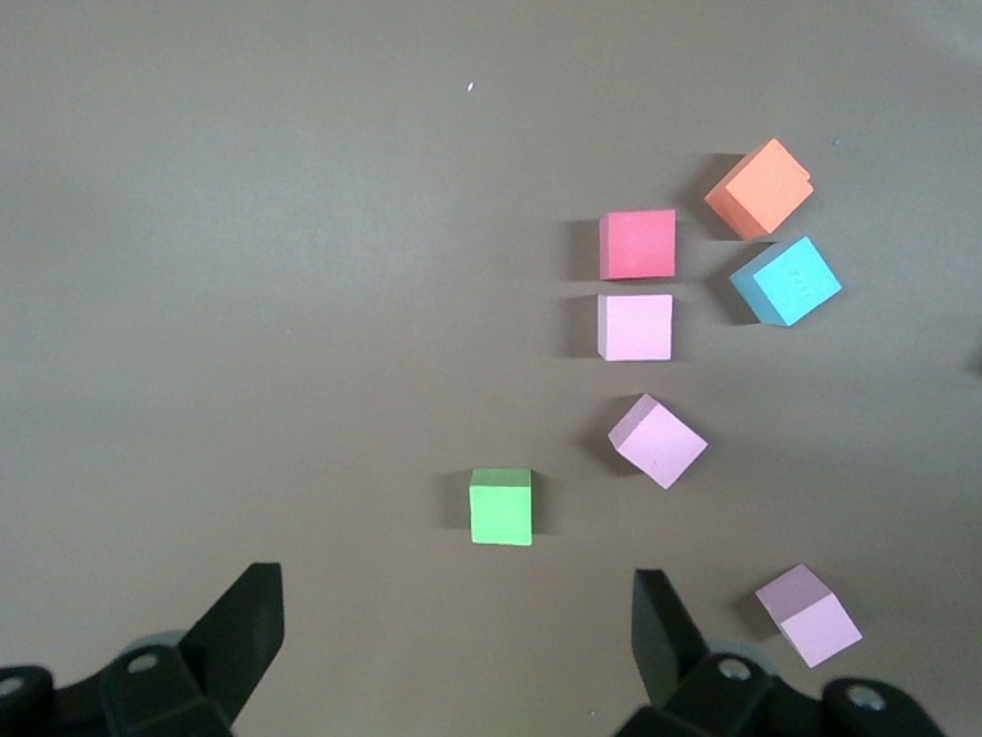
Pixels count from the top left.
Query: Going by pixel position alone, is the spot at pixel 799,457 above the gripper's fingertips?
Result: Yes.
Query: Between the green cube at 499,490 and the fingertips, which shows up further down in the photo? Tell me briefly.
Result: The fingertips are further down in the photo.
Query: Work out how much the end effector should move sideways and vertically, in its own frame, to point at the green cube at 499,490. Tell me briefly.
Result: Go 1.3 cm to the right and 8.5 cm down.
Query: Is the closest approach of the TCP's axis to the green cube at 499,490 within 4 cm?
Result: No.
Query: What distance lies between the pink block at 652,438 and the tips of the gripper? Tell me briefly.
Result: Around 43.1 cm to the pink block at 652,438.
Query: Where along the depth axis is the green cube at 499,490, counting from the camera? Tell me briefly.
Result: Around 57.6 cm.
